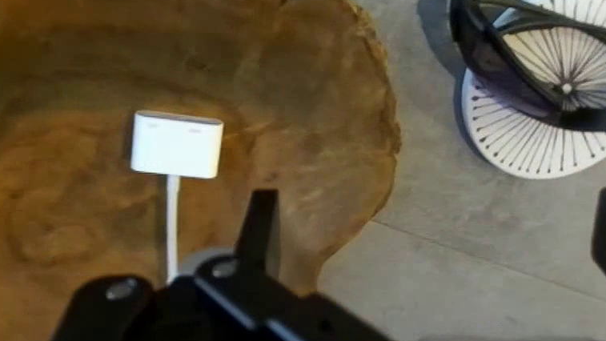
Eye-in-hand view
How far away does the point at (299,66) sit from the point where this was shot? Approximately 241 millimeters
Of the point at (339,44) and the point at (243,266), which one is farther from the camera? The point at (339,44)
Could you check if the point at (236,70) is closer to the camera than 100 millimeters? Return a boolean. False
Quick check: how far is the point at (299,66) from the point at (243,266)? Approximately 138 millimeters
